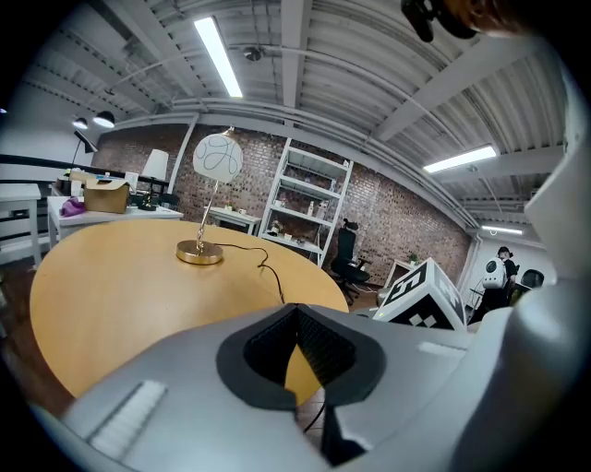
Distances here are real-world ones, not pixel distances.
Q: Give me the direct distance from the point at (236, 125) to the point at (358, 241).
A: 332 cm
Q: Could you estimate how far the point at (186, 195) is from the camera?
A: 230 cm
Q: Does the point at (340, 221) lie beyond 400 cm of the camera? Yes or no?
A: No
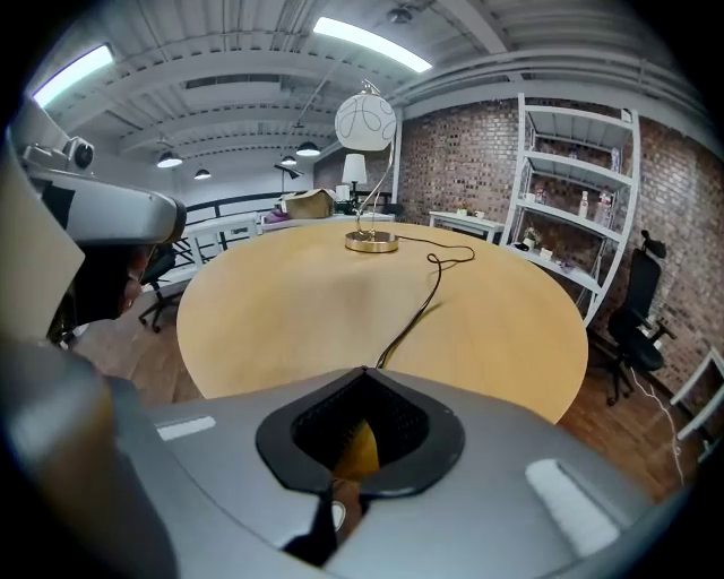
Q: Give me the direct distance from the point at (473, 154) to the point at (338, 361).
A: 275 cm
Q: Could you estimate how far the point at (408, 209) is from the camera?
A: 288 cm
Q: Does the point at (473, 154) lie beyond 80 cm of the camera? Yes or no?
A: Yes
